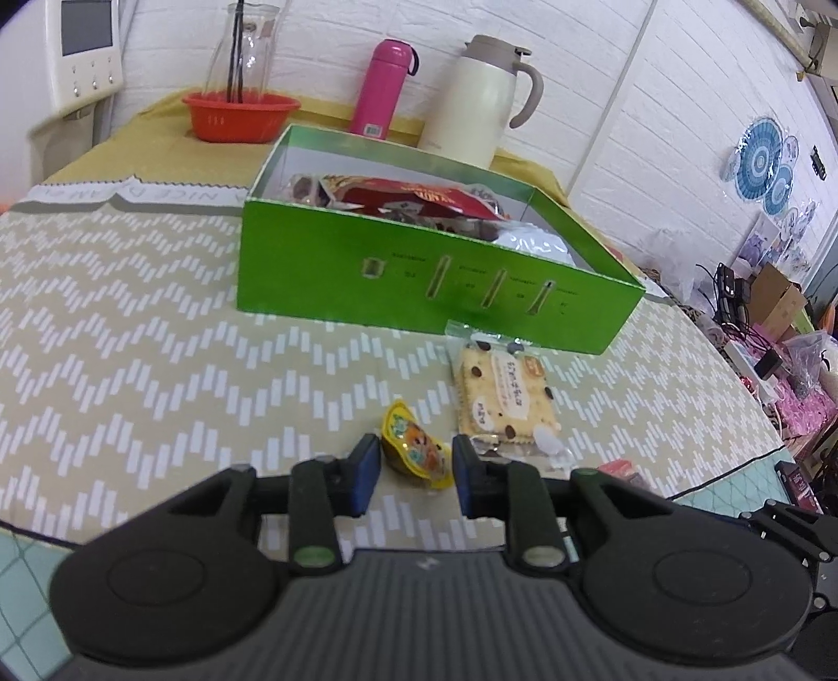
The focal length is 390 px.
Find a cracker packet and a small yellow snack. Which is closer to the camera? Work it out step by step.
Cracker packet: pixel (500, 393), depth ≈ 20.7 cm
Small yellow snack: pixel (417, 446), depth ≈ 15.9 cm
Depths: 15.9 < 20.7
Closer: small yellow snack
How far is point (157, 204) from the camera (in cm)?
26.2
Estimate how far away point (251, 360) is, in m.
0.182
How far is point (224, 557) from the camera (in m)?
0.053
